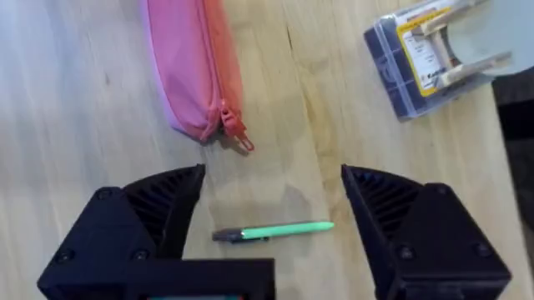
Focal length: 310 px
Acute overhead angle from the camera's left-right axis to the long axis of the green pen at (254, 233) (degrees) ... 2 deg
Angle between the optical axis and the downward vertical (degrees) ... 16 deg
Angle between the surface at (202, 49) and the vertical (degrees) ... 80 deg
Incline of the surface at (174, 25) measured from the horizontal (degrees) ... 61 deg
